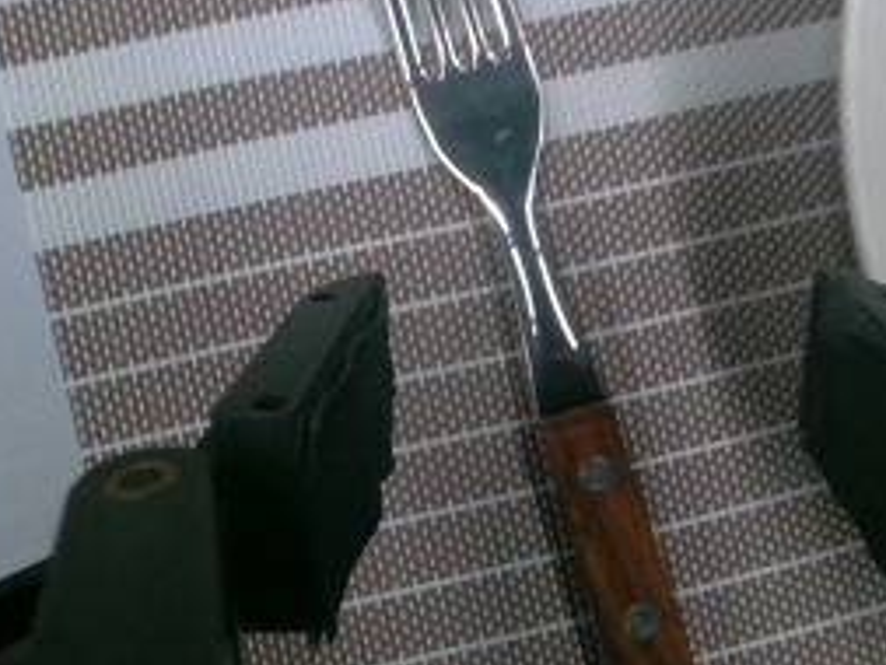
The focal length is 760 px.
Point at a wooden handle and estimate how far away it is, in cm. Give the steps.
Pixel: (628, 582)
Edge pixels: (582, 570), (656, 547)
Span in pixels = √((656 − 582)² + (570 − 547)²) = 77 px
Actual span ≈ 1.4 cm
Depth = focal length × actual span ÷ span in pixels = 760 × 1.4 ÷ 77 = 13.8 cm
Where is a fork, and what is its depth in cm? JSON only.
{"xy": [464, 50], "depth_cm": 14.1}
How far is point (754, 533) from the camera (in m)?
0.15
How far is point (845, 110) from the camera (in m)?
0.11
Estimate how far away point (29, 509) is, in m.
0.14
